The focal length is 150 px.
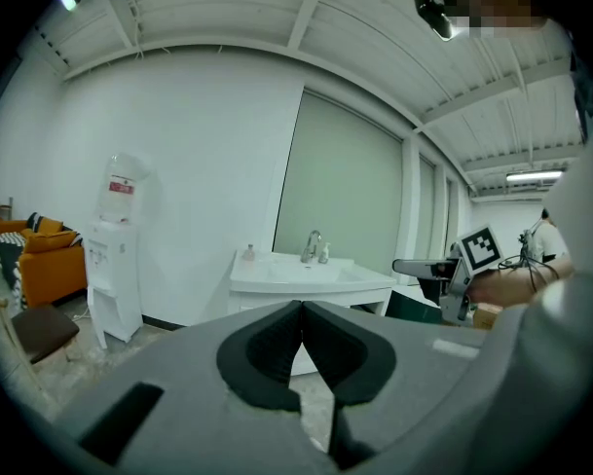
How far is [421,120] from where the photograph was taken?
4.349 feet

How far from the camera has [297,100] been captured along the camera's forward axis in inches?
41.17

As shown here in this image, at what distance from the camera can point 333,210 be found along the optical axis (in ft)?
4.557

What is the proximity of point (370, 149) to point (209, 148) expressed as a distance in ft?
5.565

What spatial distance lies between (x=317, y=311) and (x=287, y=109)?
1.508 meters

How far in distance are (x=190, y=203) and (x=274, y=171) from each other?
0.664 m

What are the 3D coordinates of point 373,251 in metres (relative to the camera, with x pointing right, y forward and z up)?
(0.887, 1.578, -0.170)

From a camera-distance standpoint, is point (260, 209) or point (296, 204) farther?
point (296, 204)

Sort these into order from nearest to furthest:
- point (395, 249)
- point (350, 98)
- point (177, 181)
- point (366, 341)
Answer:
1. point (366, 341)
2. point (177, 181)
3. point (350, 98)
4. point (395, 249)

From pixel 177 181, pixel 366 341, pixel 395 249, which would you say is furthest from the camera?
pixel 395 249

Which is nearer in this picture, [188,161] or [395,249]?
[188,161]

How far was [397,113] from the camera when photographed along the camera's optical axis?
138.6 centimetres

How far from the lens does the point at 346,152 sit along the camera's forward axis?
1387 millimetres

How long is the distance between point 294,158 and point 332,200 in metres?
0.544

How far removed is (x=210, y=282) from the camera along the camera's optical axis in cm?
99.7

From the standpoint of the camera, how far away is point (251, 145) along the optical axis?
0.991 m

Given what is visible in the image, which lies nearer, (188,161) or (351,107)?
(188,161)

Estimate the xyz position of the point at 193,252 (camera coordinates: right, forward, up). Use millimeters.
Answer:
(-749, 948, -116)

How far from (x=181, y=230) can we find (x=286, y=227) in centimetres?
82.9

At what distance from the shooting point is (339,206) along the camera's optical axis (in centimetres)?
140.5

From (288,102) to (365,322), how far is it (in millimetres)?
1585

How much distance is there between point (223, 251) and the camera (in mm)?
1007

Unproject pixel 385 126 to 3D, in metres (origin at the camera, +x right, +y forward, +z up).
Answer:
(1.200, 1.497, 1.508)
